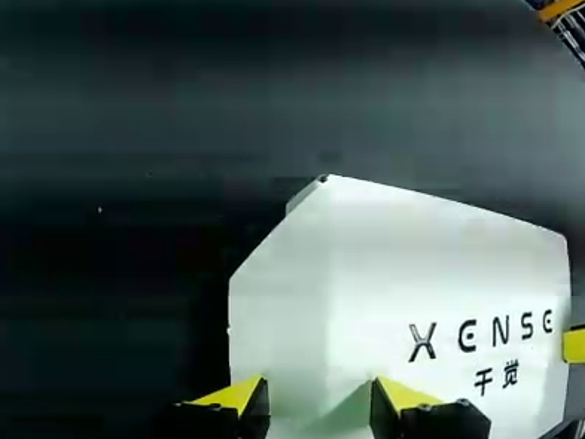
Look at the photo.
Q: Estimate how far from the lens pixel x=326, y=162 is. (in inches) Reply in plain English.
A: The depth of pixel x=326, y=162 is 6.3 inches.
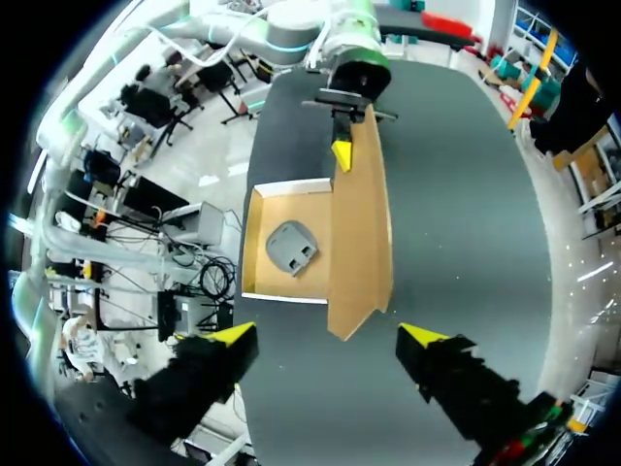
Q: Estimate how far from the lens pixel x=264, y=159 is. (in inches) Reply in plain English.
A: The depth of pixel x=264, y=159 is 16.3 inches.
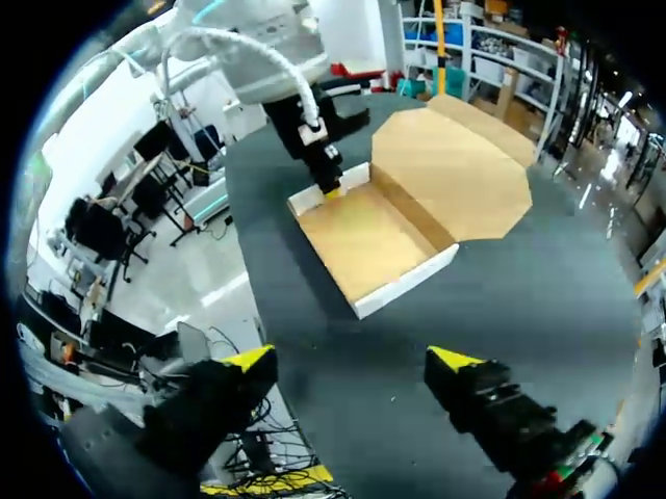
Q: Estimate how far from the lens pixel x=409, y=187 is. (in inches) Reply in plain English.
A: The depth of pixel x=409, y=187 is 10.9 inches.
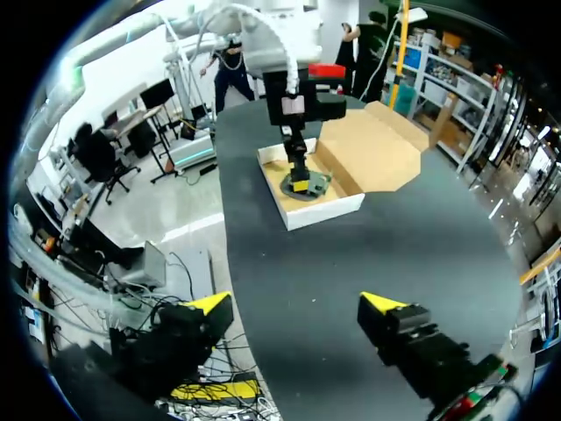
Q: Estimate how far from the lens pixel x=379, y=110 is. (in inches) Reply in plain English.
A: The depth of pixel x=379, y=110 is 12.9 inches.
